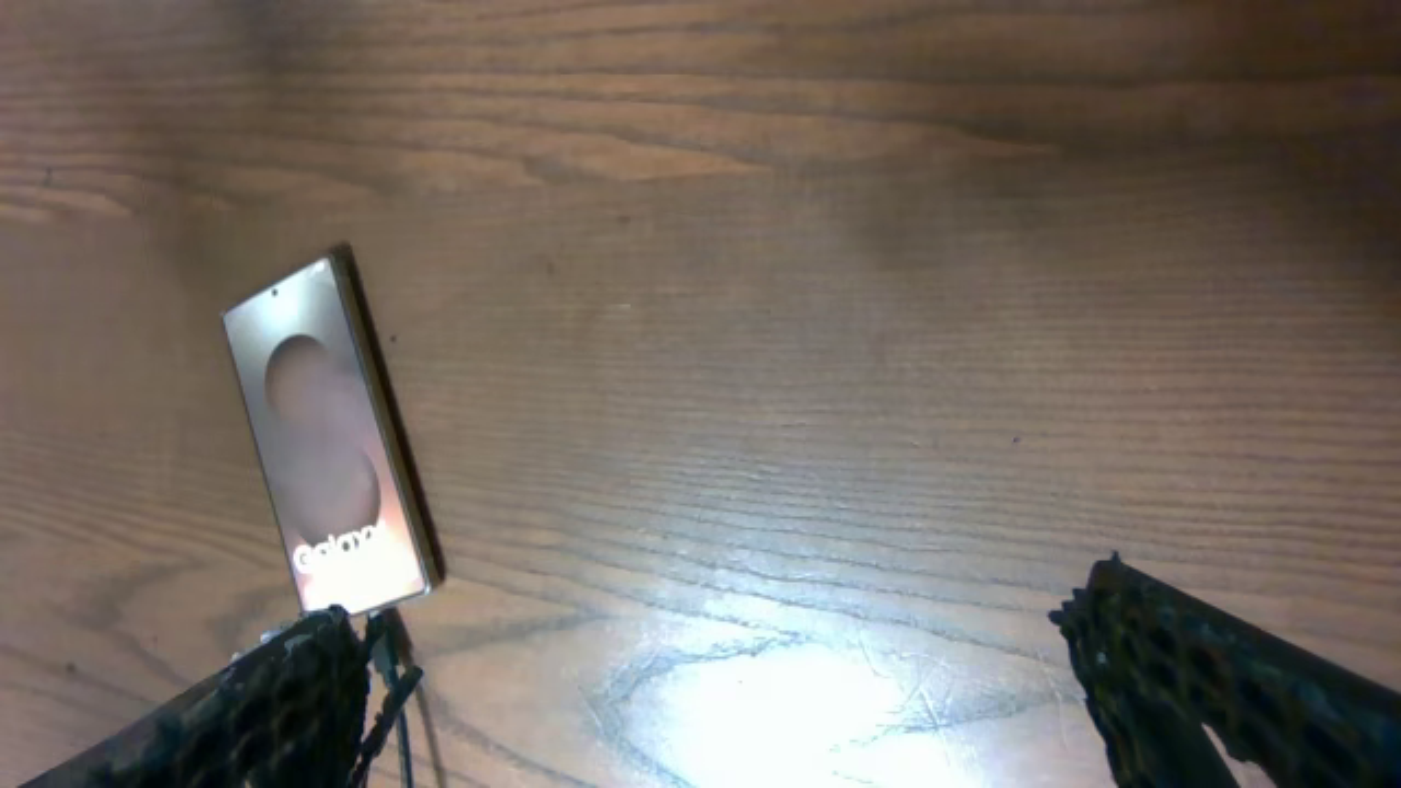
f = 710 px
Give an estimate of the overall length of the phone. 15.8 centimetres.
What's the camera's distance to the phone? 32.3 centimetres.
